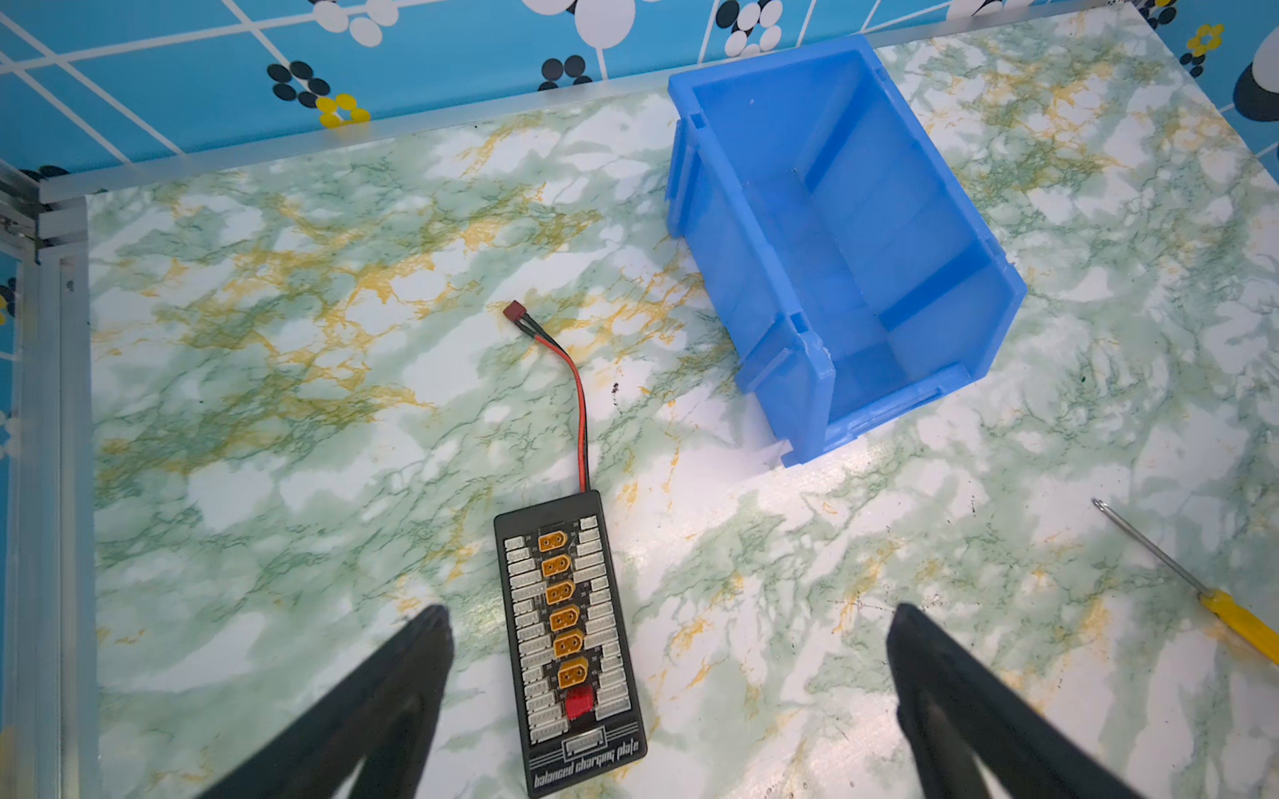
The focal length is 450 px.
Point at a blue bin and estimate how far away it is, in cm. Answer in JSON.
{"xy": [863, 284], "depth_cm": 38.2}
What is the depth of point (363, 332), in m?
0.324
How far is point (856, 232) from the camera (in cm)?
37.2
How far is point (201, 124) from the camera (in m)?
0.349
